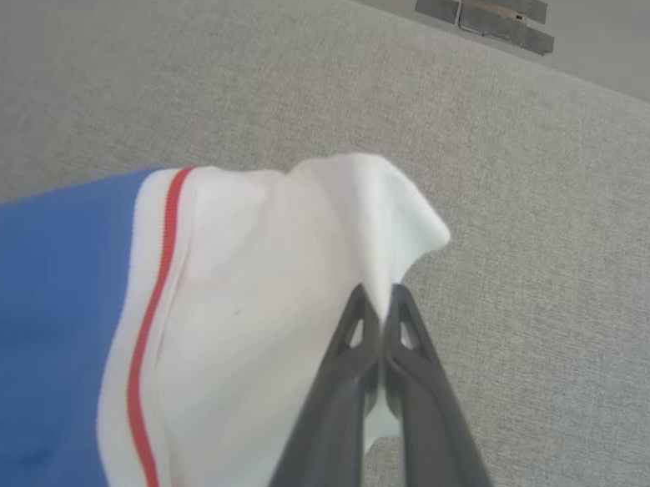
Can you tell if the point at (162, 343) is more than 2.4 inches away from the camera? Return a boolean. True
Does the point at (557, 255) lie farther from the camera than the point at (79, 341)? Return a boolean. True
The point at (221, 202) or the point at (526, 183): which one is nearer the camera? The point at (221, 202).
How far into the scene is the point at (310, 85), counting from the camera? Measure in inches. 9.0 inches.
